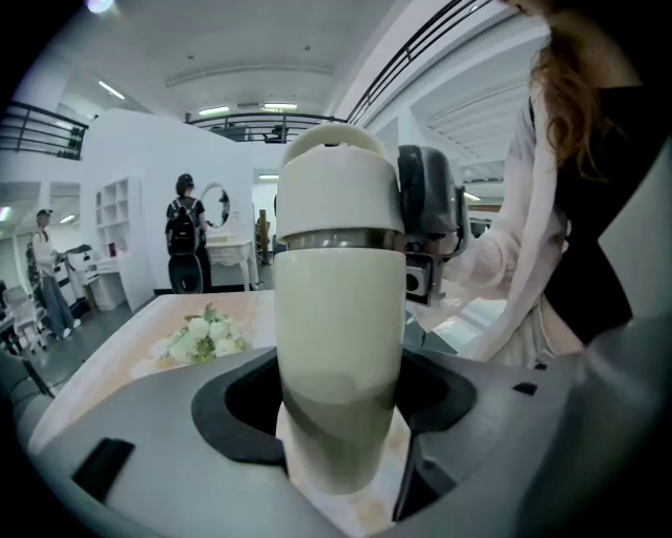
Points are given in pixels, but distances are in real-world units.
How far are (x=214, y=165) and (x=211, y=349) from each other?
101.70 inches

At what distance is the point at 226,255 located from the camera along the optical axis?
5.578 ft

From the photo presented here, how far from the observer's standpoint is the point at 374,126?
192.4 centimetres

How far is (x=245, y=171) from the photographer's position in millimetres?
1882

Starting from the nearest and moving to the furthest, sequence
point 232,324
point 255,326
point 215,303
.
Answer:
point 232,324 < point 255,326 < point 215,303

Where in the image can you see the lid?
[338, 184]

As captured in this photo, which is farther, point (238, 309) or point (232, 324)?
point (238, 309)

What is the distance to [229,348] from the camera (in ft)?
0.80

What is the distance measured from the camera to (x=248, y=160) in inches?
73.46

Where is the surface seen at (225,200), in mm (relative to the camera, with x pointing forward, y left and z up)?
(1838, 1559, 945)

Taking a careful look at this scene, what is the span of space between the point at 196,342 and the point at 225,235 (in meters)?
2.15

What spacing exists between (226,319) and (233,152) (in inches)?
102.37

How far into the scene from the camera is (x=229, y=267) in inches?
70.14

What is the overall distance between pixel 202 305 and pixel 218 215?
201.4cm

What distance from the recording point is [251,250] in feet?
6.87

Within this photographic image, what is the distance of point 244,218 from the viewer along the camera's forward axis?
2.00m

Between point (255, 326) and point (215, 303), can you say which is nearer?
point (255, 326)

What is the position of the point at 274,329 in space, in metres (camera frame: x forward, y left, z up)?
(0.380, 0.163, -0.159)
